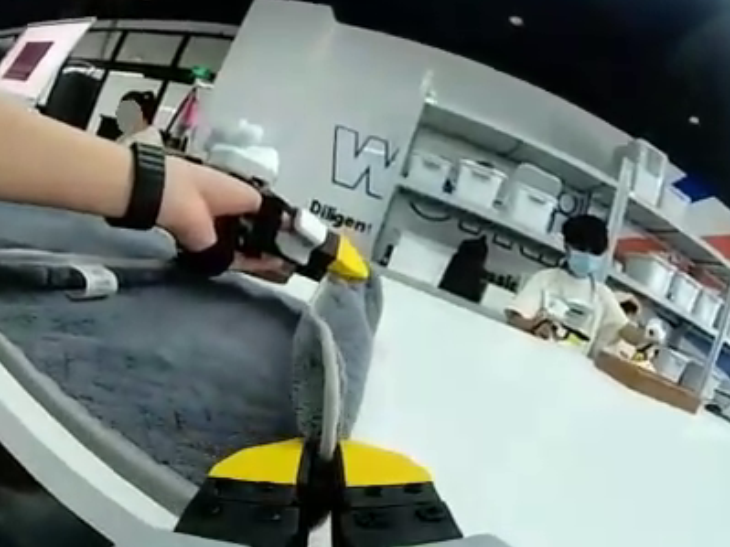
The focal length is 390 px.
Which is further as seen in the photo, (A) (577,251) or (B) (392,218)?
(B) (392,218)

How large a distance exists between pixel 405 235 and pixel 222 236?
2277mm

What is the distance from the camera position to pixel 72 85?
1984mm

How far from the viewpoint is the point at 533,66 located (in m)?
2.572

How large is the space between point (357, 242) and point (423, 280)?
680 millimetres

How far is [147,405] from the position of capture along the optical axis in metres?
0.130

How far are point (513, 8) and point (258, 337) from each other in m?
2.777

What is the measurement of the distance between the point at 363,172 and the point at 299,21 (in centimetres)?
147.4

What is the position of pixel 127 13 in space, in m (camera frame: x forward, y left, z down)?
(3.189, 2.738, -3.165)

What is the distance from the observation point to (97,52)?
10.929 feet

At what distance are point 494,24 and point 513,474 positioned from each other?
2.972m

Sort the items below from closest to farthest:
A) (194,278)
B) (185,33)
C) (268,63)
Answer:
(194,278), (268,63), (185,33)

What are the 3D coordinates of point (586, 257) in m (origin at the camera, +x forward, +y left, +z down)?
(1.493, -0.975, -0.064)

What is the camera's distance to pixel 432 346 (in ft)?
1.531

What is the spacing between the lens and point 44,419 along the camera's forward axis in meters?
0.095

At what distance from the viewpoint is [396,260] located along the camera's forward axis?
2.495 metres

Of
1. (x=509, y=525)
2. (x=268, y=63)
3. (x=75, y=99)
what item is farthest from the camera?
(x=268, y=63)

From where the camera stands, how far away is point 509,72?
9.098 feet

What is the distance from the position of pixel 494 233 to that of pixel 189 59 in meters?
3.539

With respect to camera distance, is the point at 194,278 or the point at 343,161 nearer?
the point at 194,278

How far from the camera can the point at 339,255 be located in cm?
35.3

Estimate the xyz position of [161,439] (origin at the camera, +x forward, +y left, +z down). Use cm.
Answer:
(11.5, 7.1, 6.1)
